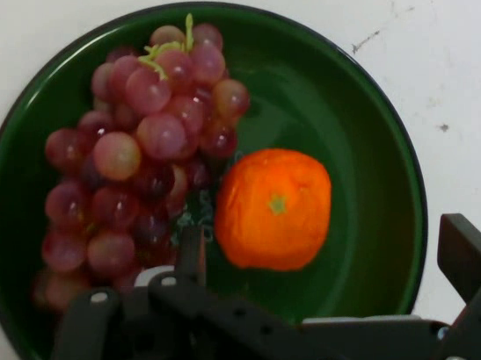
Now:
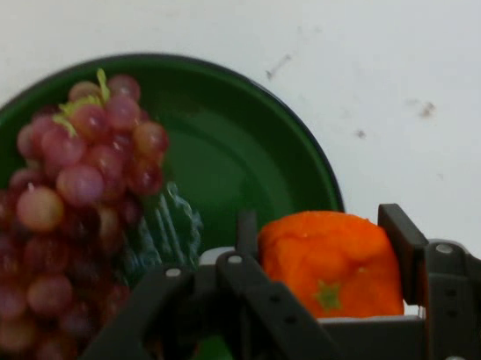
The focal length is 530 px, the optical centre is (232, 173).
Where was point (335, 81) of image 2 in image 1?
[424, 66]
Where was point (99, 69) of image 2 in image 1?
[189, 14]
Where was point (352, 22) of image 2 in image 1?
[449, 5]
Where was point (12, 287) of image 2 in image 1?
[73, 237]
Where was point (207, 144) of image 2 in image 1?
[281, 114]
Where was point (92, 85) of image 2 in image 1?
[177, 30]
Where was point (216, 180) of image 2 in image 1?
hidden
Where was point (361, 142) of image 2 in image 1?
[444, 136]
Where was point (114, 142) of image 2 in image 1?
[195, 96]
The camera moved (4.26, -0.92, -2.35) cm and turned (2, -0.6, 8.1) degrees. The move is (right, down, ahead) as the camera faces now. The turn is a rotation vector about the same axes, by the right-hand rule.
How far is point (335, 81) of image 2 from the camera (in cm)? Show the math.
Match in image 1: (424, 66)
Lens distortion: small
Without the rotation = (424, 66) rotated by (-2, 0.6, -8.1) degrees = (413, 59)
Disparity in x = 413 - 335 = 78 px
Pixels from centre = 413 - 232 = 181 px
Depth = (focal length * move right - pixels from centre * move ahead) / disparity = (530 * 4.26 - 181 * (-2.35)) / 78 = (2257.8 - (-425.35)) / 78 = 2683.15 / 78 = 34.4 cm
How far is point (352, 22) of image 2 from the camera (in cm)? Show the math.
Match in image 1: (449, 5)
Lens distortion: small
Without the rotation = (449, 5) rotated by (-2, 0.6, -8.1) degrees = (429, -4)
Disparity in x = 429 - 352 = 77 px
Pixels from centre = 429 - 232 = 197 px
Depth = (focal length * move right - pixels from centre * move ahead) / disparity = (530 * 4.26 - 197 * (-2.35)) / 77 = (2257.8 - (-462.95)) / 77 = 2720.75 / 77 = 35.3 cm
